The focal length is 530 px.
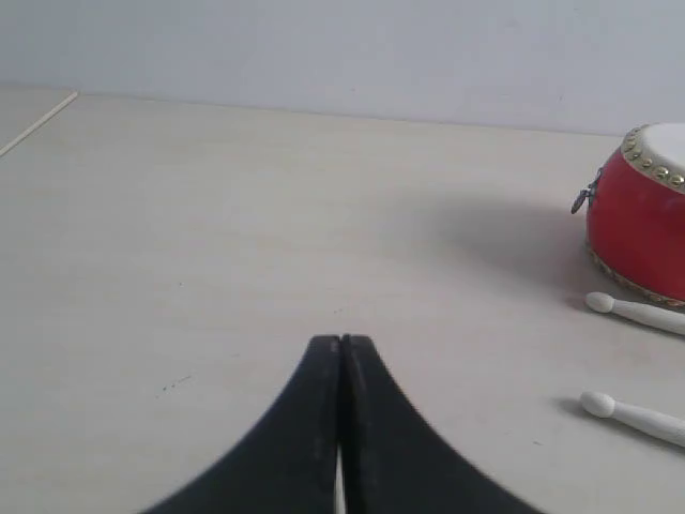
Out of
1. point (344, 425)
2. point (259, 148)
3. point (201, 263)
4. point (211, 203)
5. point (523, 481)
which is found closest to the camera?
point (344, 425)

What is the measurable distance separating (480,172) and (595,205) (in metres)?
0.163

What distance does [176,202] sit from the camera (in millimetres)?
495

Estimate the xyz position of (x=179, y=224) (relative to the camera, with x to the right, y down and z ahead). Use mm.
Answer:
(-143, -7, 467)

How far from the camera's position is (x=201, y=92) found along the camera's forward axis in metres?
0.685

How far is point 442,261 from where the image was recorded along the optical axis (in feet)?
1.449

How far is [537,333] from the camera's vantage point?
0.380 m

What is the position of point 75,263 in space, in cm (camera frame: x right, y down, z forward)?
(-20.8, 2.5, 41.6)

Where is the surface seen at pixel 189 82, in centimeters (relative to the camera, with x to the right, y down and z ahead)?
(-19.3, -19.1, 67.8)

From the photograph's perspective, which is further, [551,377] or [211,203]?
[211,203]

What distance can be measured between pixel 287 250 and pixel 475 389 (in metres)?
0.190

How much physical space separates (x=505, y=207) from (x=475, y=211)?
0.108 feet

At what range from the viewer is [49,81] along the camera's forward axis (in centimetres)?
69.2

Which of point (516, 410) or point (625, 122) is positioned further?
point (625, 122)

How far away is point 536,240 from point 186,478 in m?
0.345

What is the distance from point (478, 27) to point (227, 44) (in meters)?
0.300

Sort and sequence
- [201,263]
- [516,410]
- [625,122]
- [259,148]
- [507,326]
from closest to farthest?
1. [516,410]
2. [507,326]
3. [201,263]
4. [259,148]
5. [625,122]

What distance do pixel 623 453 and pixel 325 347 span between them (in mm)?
277

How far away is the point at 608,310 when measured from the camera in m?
0.404

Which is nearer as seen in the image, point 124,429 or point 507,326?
point 124,429

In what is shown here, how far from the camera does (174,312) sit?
378 millimetres

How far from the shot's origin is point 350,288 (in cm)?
40.8

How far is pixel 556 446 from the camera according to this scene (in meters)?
0.306
